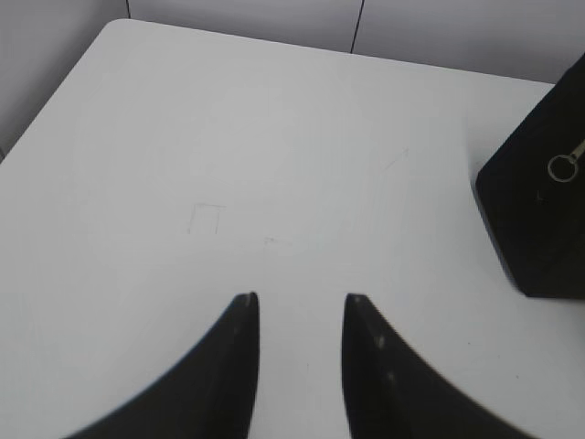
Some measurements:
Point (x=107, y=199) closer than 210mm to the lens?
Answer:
No.
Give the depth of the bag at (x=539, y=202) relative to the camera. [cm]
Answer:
40.4cm.
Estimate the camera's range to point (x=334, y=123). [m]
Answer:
0.581m.
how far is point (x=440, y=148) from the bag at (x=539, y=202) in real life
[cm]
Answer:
17.9cm.
